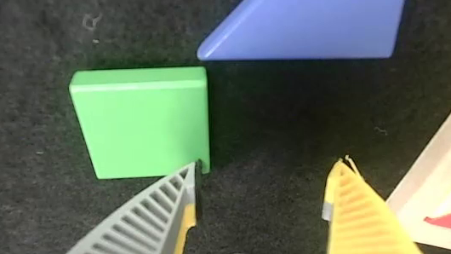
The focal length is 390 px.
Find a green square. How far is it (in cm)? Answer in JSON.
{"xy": [139, 122], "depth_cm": 10.8}
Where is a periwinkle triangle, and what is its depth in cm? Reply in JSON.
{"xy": [322, 2], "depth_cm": 8.8}
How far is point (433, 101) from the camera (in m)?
0.111
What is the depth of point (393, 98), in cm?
11.1
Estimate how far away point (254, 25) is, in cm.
9.2
